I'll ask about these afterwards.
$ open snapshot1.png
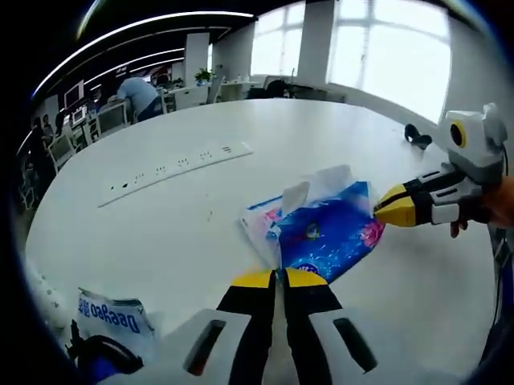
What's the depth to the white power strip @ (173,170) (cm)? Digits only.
23.7
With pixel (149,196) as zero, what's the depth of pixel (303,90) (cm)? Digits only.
186.9
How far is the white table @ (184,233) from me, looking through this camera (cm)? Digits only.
15.3
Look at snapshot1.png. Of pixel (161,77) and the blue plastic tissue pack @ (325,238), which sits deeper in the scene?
pixel (161,77)
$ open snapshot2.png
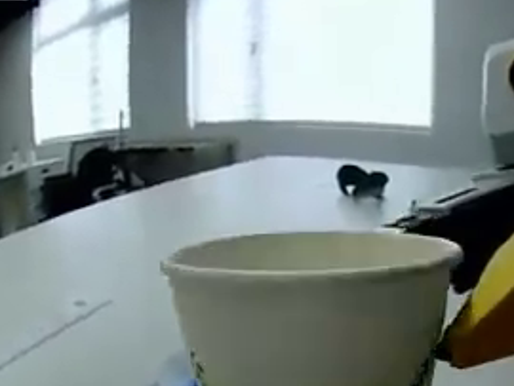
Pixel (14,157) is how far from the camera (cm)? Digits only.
326.2
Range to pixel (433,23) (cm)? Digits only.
203.1
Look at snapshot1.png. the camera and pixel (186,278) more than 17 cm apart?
no
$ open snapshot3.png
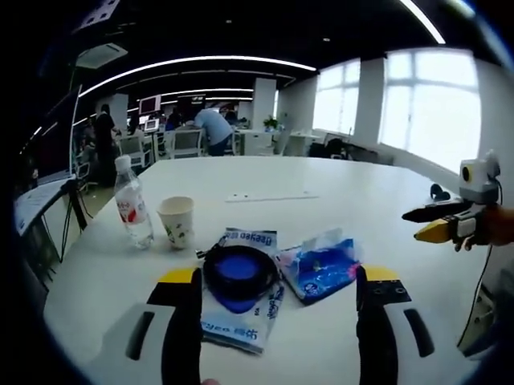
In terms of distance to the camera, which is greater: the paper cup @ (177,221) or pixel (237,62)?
pixel (237,62)
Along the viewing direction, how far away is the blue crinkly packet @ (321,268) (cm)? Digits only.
24.5
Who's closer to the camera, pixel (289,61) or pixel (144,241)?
pixel (144,241)
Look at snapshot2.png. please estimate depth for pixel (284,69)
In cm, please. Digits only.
257.0
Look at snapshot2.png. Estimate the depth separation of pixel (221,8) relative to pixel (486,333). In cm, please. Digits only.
262.8
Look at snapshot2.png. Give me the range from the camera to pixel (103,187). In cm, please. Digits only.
260.7
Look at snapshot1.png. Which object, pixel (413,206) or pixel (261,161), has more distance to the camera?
pixel (261,161)
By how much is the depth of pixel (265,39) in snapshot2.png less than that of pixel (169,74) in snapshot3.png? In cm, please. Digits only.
70.4
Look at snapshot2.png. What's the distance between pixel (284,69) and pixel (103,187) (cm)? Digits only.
141.9
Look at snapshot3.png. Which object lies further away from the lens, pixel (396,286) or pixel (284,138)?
pixel (284,138)
